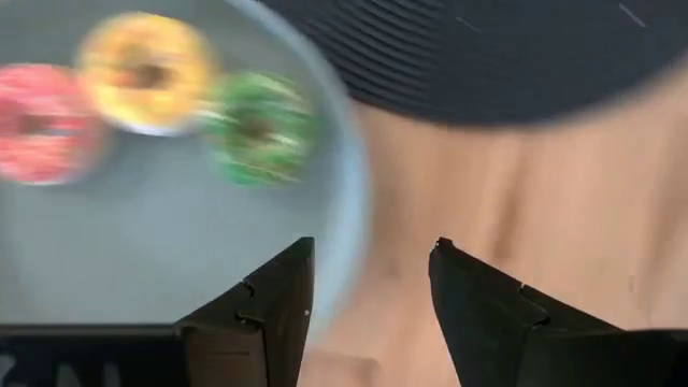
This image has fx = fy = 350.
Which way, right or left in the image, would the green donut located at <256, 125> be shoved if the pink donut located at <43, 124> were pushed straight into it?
right

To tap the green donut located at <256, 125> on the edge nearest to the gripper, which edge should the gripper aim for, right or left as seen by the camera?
right

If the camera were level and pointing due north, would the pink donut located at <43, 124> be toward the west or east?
west

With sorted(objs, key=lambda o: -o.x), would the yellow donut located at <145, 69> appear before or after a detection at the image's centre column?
after

